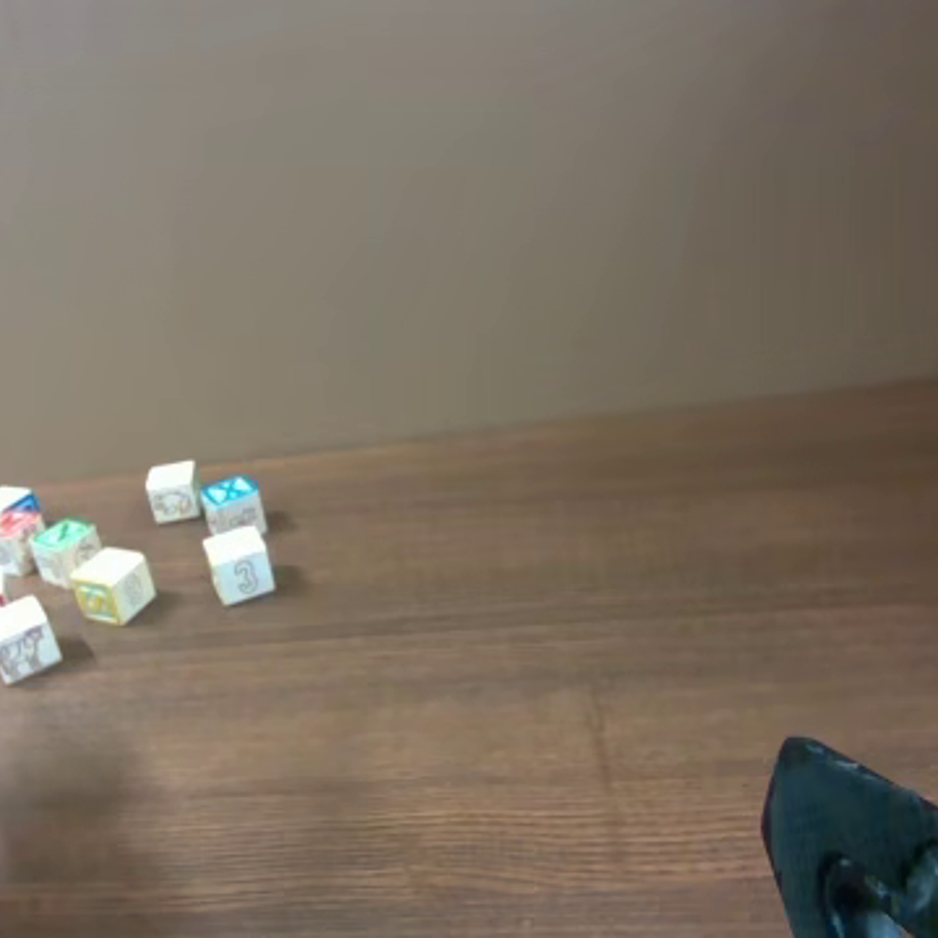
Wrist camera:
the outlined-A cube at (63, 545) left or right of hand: Left
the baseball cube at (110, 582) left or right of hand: Left
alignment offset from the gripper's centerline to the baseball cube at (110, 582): 137 millimetres left, 176 millimetres down
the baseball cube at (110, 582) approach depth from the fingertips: 319 millimetres
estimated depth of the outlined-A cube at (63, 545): 503 millimetres
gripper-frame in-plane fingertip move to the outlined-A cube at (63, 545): 179 millimetres left, 180 millimetres down
